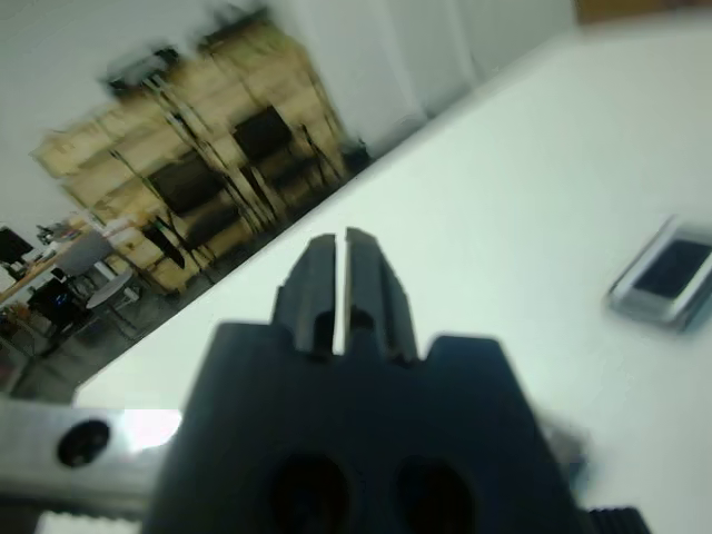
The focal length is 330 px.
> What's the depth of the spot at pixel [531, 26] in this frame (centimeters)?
201.7 centimeters
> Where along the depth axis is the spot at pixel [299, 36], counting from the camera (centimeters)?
232.5 centimeters
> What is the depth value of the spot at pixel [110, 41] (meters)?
2.360 meters
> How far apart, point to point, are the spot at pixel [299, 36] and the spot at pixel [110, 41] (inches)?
54.9 inches
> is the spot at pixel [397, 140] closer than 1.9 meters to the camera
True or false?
false
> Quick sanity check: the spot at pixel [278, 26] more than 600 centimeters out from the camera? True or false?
false
